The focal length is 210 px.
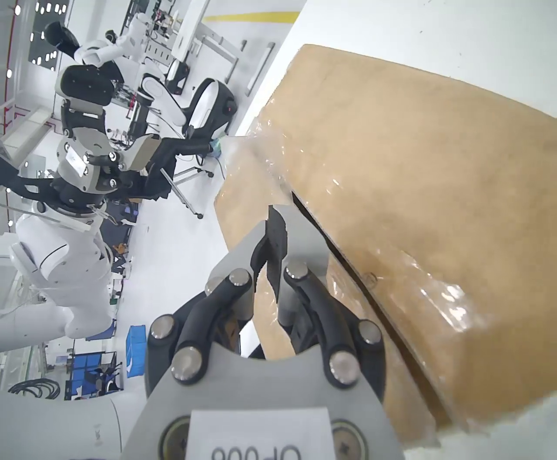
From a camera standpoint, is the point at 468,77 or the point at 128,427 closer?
the point at 468,77

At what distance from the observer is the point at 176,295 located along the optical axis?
8.083 feet

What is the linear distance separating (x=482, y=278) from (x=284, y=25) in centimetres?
231.0

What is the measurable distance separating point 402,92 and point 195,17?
2.10m

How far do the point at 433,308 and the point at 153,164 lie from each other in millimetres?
2046

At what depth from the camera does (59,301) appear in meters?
0.33

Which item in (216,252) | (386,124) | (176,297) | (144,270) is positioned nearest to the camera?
(386,124)

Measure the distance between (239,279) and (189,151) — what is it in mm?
2076

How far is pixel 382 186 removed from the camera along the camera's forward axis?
0.13 metres

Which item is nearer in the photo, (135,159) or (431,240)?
(431,240)

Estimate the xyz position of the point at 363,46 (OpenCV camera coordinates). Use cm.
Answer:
(16.0, -30.5, 34.3)

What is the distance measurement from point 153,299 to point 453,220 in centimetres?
365.6

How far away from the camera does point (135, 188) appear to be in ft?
5.61

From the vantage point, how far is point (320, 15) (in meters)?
0.44

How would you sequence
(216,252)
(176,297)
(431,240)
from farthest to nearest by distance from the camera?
(176,297), (216,252), (431,240)

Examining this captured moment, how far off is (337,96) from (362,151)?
0.06m

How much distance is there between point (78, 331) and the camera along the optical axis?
0.44 m

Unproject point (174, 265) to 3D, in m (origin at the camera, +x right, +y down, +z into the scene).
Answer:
(-1.237, 0.557, 2.640)

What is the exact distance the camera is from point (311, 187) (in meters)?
0.17

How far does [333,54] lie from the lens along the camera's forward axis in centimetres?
18.4

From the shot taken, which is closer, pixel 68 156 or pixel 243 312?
pixel 243 312

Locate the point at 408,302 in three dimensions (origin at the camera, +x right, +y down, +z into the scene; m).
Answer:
(0.073, 0.043, 0.107)

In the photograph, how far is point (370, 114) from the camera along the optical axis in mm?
144
